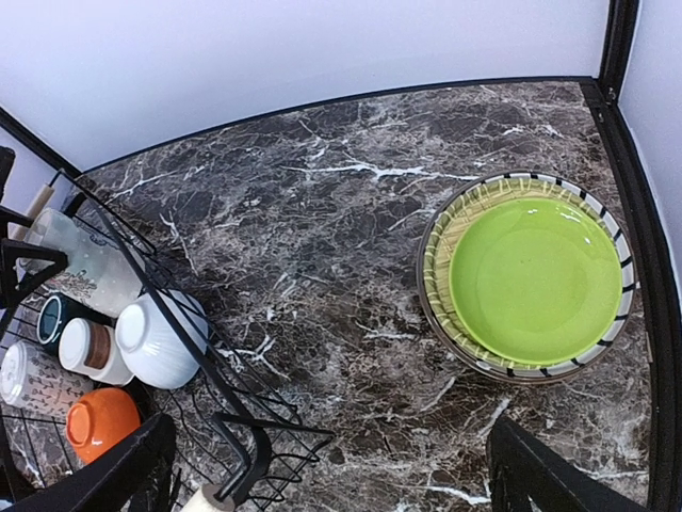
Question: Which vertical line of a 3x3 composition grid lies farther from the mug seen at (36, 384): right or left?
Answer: right

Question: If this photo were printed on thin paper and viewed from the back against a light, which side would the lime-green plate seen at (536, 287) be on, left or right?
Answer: left

